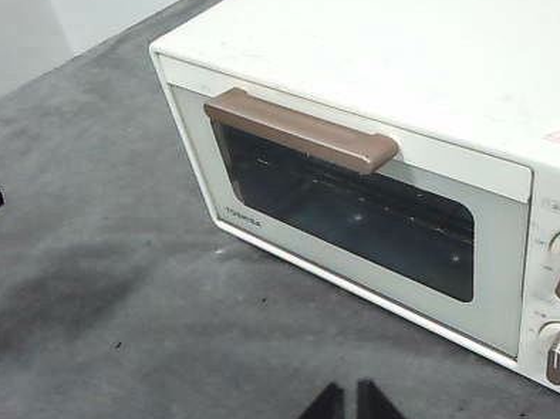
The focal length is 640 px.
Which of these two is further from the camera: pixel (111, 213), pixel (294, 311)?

pixel (111, 213)

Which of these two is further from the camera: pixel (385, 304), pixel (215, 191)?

pixel (215, 191)

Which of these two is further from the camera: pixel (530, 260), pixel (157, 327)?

pixel (157, 327)

